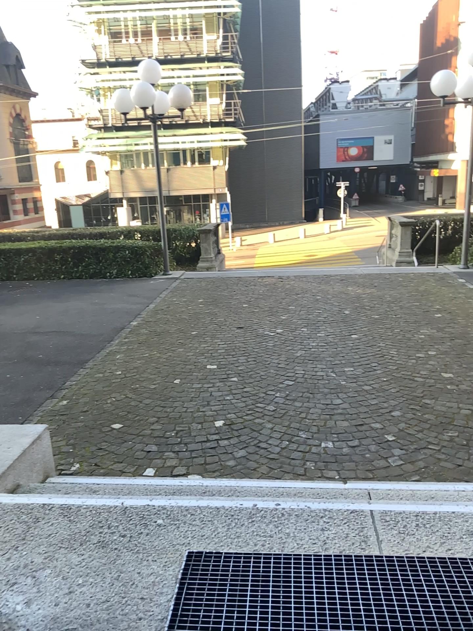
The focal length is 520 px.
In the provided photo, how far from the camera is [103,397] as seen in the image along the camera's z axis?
4824mm

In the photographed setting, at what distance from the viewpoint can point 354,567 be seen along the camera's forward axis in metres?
2.02

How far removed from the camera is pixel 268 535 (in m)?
2.25

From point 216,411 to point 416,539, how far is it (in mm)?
2455

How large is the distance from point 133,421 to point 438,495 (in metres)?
2.56

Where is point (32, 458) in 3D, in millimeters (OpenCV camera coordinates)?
(-1224, 902, 3145)

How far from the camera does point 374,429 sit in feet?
13.2

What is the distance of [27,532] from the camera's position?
234 cm

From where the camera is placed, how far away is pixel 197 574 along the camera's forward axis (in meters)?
2.02

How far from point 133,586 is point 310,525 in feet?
2.61

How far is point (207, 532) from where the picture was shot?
229cm

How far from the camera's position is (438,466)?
3418 mm

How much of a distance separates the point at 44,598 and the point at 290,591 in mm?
919

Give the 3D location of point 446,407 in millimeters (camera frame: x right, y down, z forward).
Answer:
(1738, 810, 4316)

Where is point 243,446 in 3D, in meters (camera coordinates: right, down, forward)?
(0.06, 1.01, 3.84)

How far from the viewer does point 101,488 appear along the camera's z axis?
2709 millimetres
